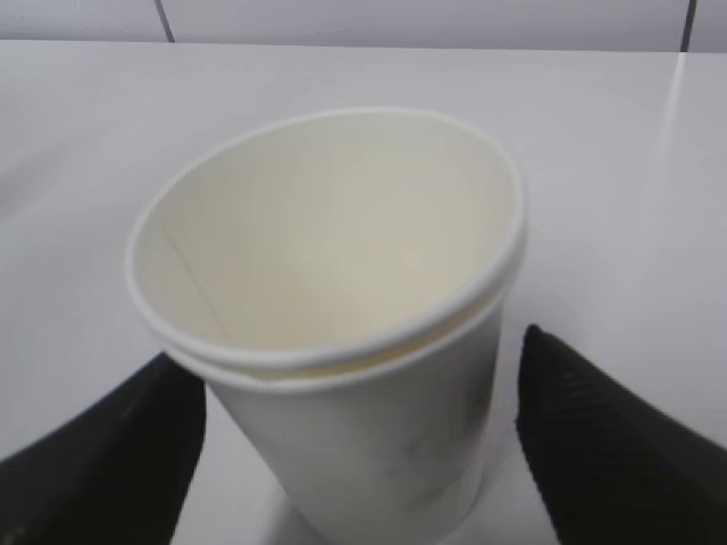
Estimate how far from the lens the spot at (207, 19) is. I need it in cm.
48.1 cm
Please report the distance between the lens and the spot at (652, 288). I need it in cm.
18.6 cm
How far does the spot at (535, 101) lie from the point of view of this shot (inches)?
11.8 in
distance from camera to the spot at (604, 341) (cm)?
17.4 cm
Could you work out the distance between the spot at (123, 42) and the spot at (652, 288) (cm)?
50.9 cm
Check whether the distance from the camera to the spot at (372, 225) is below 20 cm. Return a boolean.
true
